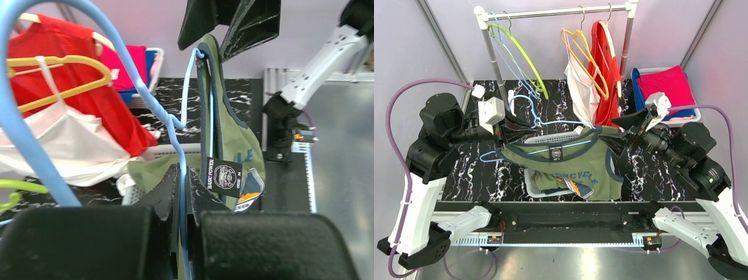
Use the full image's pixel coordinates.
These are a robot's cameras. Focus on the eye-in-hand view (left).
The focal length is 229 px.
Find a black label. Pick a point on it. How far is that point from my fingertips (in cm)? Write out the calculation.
Where the fingertips would meet: pixel (184, 171), depth ≈ 14.9 cm
Black label: pixel (224, 175), depth ≈ 24.4 cm
Forward = object depth - fingertip depth = 24.4 - 14.9 = 9.5 cm
Right of the fingertips ≈ 4.1 cm
Down from the fingertips ≈ 1.6 cm
Total distance = √(forward² + right² + down²) = √(9.5² + 4.1² + 1.6²) = 10.5 cm
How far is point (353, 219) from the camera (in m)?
0.53
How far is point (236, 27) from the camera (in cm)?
24.0
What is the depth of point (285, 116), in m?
0.58
